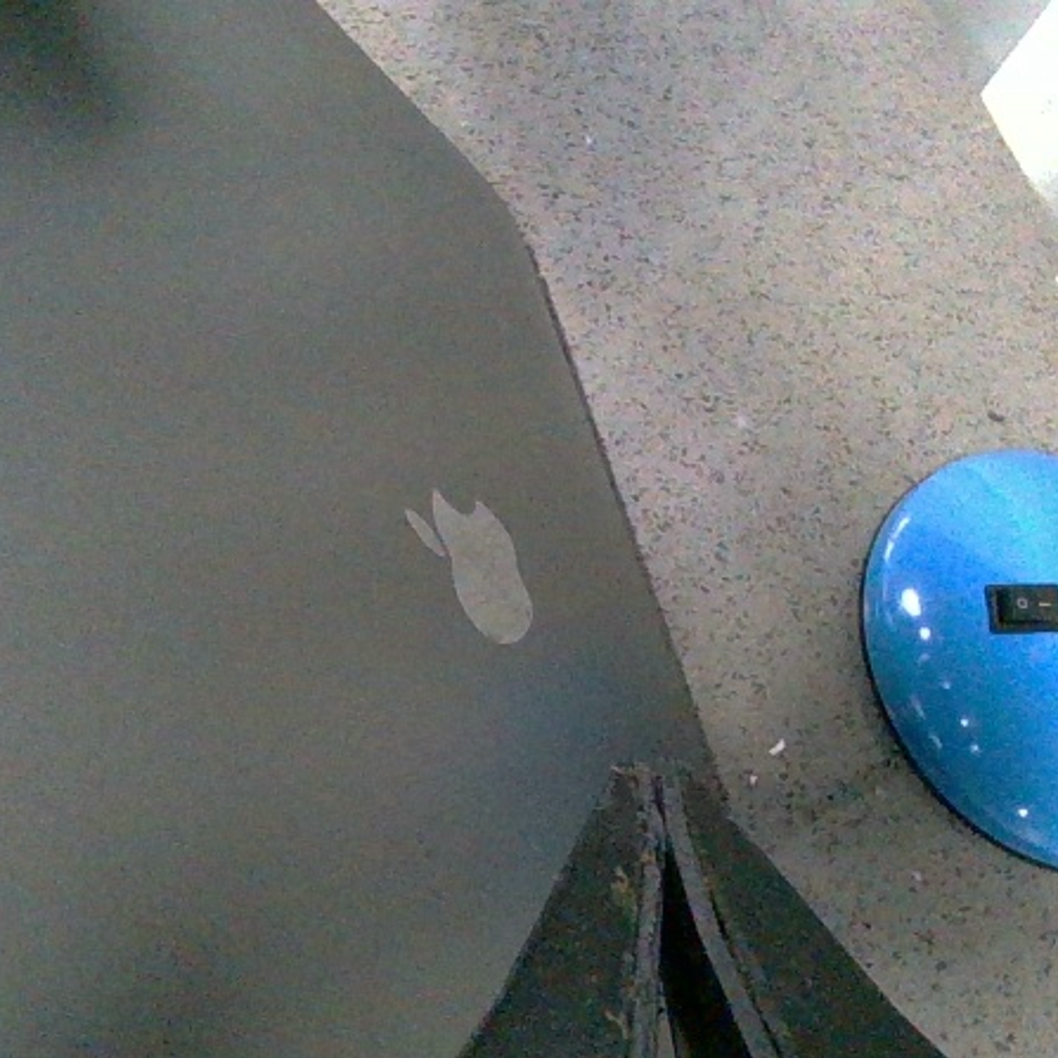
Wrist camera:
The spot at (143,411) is 5.4 inches above the work surface.
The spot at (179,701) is 5.4 inches above the work surface.
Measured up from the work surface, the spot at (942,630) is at 0.8 inches.
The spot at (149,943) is 5.6 inches above the work surface.
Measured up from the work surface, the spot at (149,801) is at 5.5 inches.
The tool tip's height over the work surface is 6.0 inches.
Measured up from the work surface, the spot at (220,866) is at 5.3 inches.
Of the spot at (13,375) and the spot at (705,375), the spot at (705,375) is lower.
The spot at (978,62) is 0.0 inches above the work surface.
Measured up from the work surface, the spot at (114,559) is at 5.6 inches.
